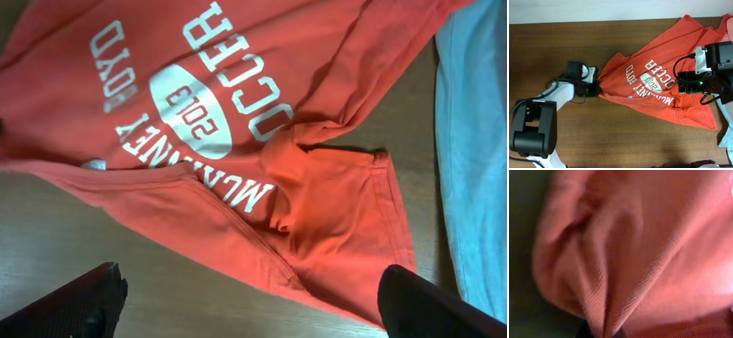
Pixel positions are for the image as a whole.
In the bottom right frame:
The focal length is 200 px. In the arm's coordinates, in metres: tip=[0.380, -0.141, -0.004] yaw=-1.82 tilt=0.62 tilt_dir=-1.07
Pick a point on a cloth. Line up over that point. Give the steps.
Cloth: at (654, 249)
Where the gripper would land: (595, 316)
Gap right in the image: about 0.030 m
Gap up in the image: about 0.033 m
Image right, in the arm's axes = (cos(yaw), sin(yaw)) = (cos(-1.82), sin(-1.82)) = (-0.247, -0.969)
Image up, in the arm's axes = (-sin(yaw), cos(yaw)) = (0.969, -0.247)
Move = gap right * image right + gap up * image up = 0.030 * (-0.247, -0.969) + 0.033 * (0.969, -0.247) = (0.025, -0.037) m
New position = tip + move = (0.380, -0.141) + (0.025, -0.037) = (0.405, -0.178) m
Distance to move = sqrt(0.025^2 + (-0.037)^2) = 0.045 m
Lined up to begin with (within 0.02 m)? 0.045 >= 0.02, so no
